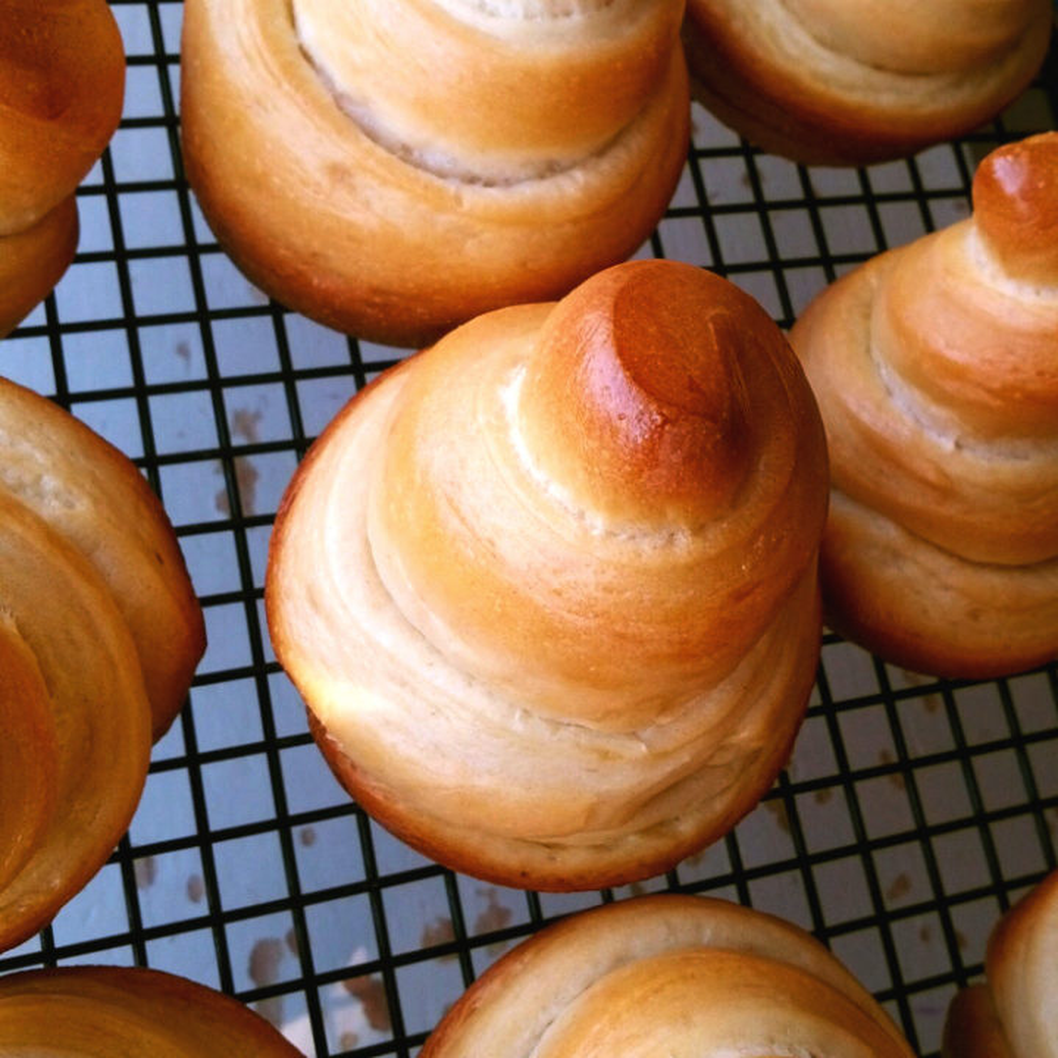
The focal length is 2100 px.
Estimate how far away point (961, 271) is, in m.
0.344
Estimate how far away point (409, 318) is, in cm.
37.8
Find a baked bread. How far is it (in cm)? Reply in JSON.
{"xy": [562, 579], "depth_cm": 29.7}
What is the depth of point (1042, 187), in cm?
33.1
